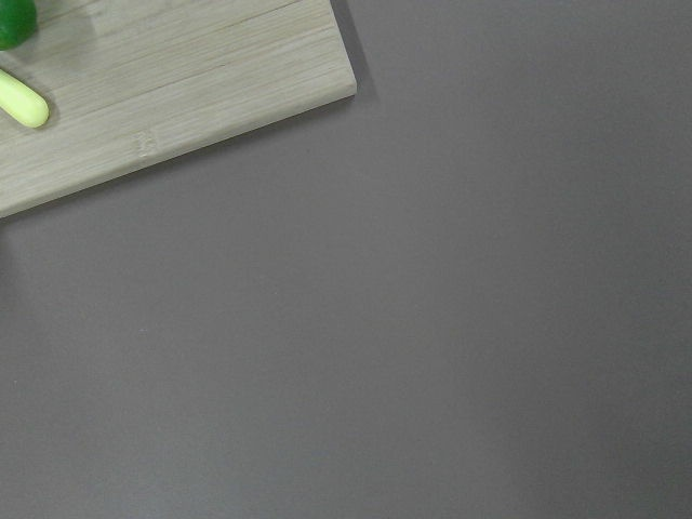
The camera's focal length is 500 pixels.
1. What is the distance between the camera and the spot at pixel <3, 158> in centimeters?
~33.1 cm
2. please estimate depth for the spot at pixel <668, 202>
Answer in centimeters.
~33.2 cm
3. Give me the range from the camera to the spot at pixel <687, 45>. Answer in centimeters.
~32.8 cm
4. Need depth of the spot at pixel <82, 56> from the camera. Answer in centimeters.
~32.6 cm
5. Please tell me the depth of the spot at pixel <93, 60> as seen from the camera. Answer in centimeters.
~32.6 cm
6. Tell me if the spot at pixel <297, 491> is beyond 50 cm from the camera.
no
7. Give the depth of the spot at pixel <185, 187> relative to the camera. Answer in centimeters.
~34.4 cm
8. Next, the distance between the spot at pixel <3, 158> and the spot at pixel <687, 45>. Answer in centimeters.
~45.6 cm
